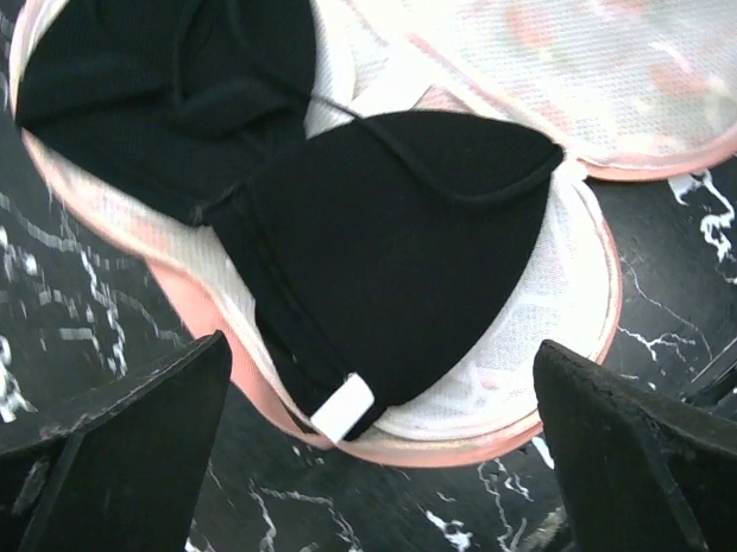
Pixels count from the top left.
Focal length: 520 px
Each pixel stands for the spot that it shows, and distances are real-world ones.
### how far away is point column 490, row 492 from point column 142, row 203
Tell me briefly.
The distance is about 22.2 centimetres.

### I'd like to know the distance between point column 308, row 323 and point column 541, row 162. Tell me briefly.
Roughly 12.5 centimetres in a straight line.

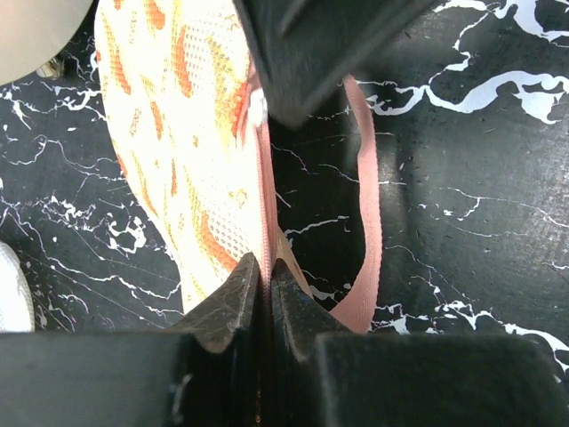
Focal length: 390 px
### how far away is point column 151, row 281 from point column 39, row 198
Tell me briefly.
The distance is about 14.8 centimetres.

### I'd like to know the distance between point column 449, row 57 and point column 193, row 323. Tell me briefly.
Roughly 20.0 centimetres in a straight line.

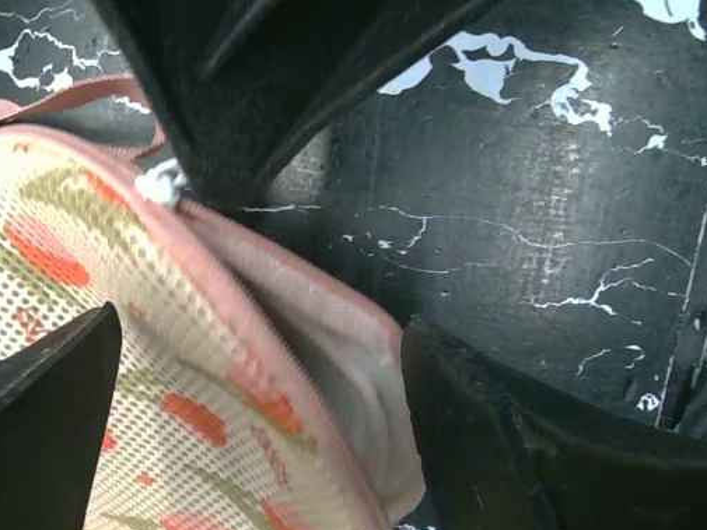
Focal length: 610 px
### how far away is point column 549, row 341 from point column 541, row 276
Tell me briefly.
The distance is about 2.4 centimetres.

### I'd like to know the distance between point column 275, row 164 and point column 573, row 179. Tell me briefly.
Roughly 13.9 centimetres in a straight line.

